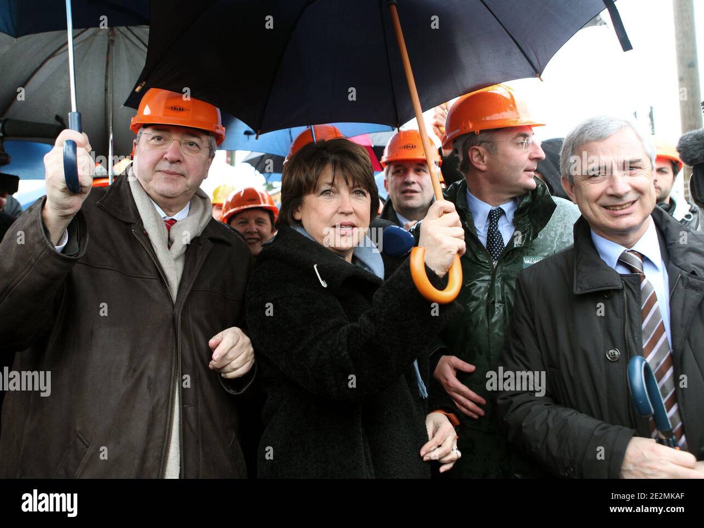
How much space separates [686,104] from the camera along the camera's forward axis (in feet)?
22.4

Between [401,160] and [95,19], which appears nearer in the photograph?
[95,19]

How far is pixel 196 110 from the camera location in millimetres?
3003

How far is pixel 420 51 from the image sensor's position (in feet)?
9.98

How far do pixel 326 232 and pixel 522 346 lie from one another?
35.6 inches

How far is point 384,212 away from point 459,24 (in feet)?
8.48

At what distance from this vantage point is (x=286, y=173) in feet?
8.59

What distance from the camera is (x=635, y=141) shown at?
2.43m

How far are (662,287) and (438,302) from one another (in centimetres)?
96

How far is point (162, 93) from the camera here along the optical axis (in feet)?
9.77

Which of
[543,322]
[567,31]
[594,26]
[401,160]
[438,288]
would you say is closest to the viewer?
[438,288]

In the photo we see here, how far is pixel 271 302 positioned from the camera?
229 cm

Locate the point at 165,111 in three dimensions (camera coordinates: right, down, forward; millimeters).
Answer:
(-869, -713, 2935)

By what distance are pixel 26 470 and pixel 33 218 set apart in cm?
96

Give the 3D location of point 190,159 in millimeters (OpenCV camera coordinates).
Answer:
(-757, -487, 2940)

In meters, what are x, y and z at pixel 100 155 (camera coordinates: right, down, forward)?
(-1.82, -0.78, 4.53)

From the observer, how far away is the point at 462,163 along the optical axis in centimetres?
361

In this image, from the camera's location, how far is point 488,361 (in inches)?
117

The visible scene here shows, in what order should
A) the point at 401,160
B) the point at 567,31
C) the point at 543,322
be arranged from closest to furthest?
the point at 543,322, the point at 567,31, the point at 401,160

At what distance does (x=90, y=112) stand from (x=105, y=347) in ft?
7.86

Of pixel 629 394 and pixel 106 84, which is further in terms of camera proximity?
pixel 106 84

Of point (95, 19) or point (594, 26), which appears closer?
point (95, 19)

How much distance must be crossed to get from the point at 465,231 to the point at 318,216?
1.05m
